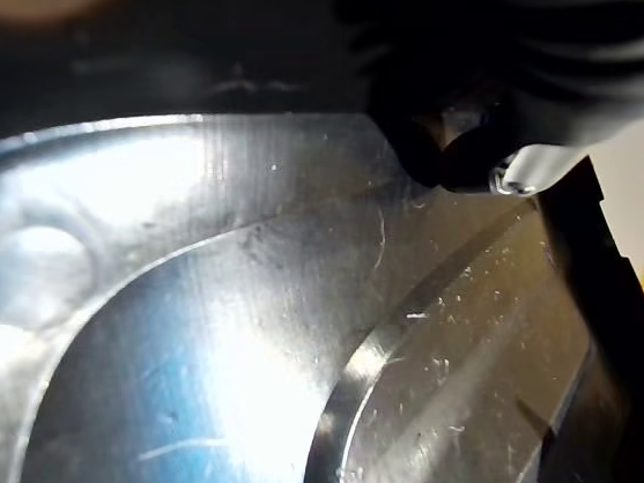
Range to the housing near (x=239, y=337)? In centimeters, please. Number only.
6.4
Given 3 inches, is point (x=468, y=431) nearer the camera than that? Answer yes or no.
no
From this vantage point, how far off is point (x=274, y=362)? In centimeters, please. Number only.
6.7
